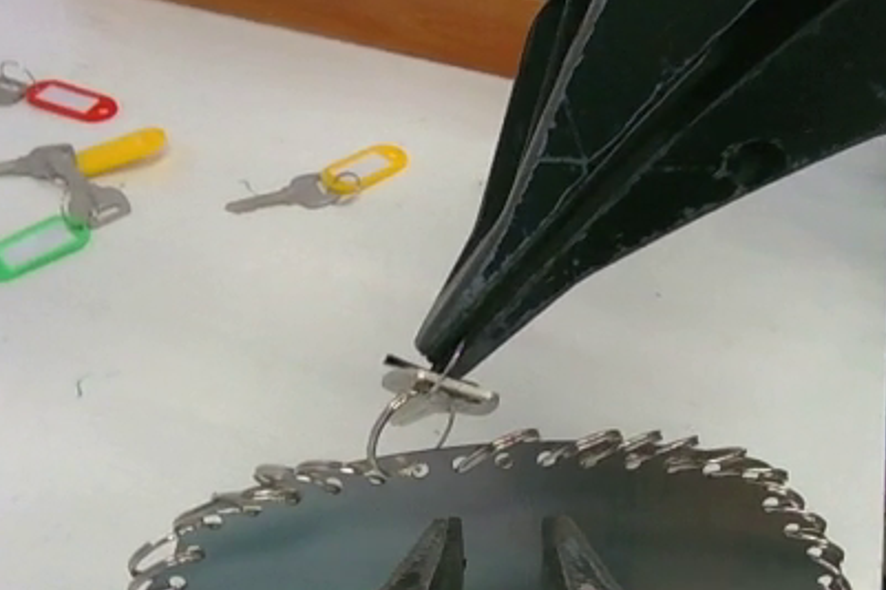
[request] Sweeping upward from the bottom border of the picture, would the red tag at pixel column 60, row 98 be reached before the green tag at pixel column 54, row 237?
[reply] No.
[request] Which side should I shove the red tag at pixel column 60, row 98 from, right or left, so it slides out of the frame across the closer side edge?
[reply] Right.
[request] If a tool sits on the left side of the red tag at pixel column 60, row 98 in the camera's view and pushes it sideways, will the red tag at pixel column 60, row 98 move away from the gripper?
[reply] No.
[request] To drag the yellow key at pixel column 138, row 146 toward the centre of the photo, which way should it be pulled, left or right?
[reply] Right.
[request] Trimming the picture strip by strip from its top, does the yellow key at pixel column 138, row 146 survive longer than the green tag at pixel column 54, row 237?
[reply] No.
